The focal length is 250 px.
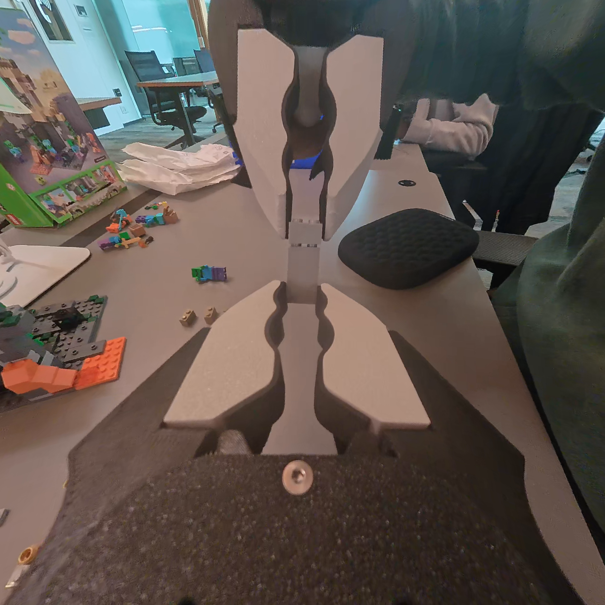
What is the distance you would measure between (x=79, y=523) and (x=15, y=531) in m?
0.201

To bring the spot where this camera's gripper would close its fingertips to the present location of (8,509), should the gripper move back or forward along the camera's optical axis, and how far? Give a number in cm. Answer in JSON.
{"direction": "forward", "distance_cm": 2.0}

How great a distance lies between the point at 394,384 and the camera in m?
0.073

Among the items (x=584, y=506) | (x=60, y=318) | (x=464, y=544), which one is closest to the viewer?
(x=464, y=544)

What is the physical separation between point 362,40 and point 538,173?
0.956 m

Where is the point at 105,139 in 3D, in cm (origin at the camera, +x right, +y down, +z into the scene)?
(-320.7, -265.3, 413.0)

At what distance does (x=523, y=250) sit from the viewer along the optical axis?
1.320 ft

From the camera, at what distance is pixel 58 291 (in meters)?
0.319

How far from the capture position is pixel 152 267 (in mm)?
350

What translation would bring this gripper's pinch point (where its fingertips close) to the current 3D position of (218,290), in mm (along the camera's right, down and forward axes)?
(-101, -5, 164)

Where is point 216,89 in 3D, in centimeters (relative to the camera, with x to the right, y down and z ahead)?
(-93.6, -230.8, 275.7)

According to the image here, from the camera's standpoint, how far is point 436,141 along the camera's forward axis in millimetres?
753

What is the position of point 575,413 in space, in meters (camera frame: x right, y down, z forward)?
(0.174, 0.070, 0.161)

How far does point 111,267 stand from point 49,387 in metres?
0.197

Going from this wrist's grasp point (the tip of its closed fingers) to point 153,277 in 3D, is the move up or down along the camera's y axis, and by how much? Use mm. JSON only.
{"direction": "up", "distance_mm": 23}

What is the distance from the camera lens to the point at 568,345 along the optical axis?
7.10 inches

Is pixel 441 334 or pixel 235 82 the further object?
pixel 441 334

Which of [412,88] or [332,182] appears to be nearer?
[332,182]

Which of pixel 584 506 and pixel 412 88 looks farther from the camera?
pixel 412 88

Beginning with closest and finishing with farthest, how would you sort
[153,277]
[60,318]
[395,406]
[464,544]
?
[464,544]
[395,406]
[60,318]
[153,277]

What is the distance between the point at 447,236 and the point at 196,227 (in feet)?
1.254

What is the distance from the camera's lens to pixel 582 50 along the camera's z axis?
0.200m

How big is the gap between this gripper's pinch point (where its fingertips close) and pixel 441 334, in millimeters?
176

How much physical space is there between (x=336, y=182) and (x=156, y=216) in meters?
0.417

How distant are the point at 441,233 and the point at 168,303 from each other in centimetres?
35.9

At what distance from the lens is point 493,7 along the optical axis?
20.8cm

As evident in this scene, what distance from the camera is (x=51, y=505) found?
0.538 feet
